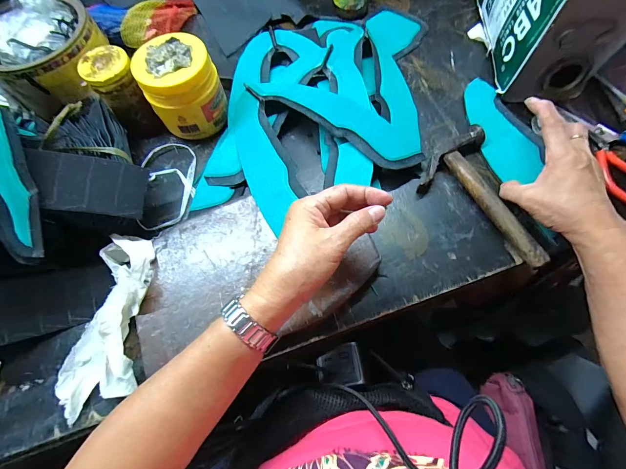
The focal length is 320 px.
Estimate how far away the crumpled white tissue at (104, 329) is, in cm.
33.8
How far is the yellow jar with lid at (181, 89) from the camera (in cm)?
41.8
